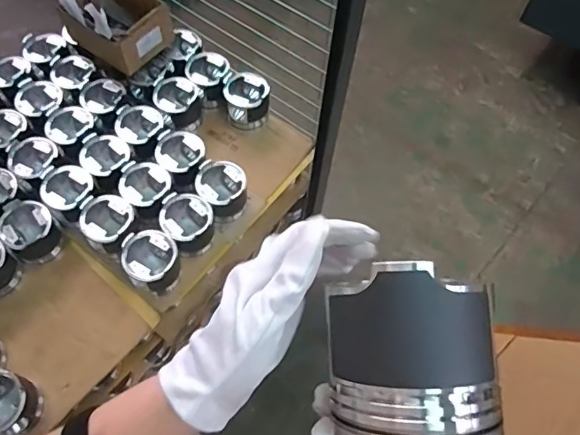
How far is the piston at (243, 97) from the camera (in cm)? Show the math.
Endpoints: (246, 71), (246, 129)
True size ~ 13.0 cm
Size in the image = 129 - 71 = 58 px
Focal length ~ 490 px
Depth = focal length * true size / size in the image = 490 * 13.0 / 58 = 109.8 cm
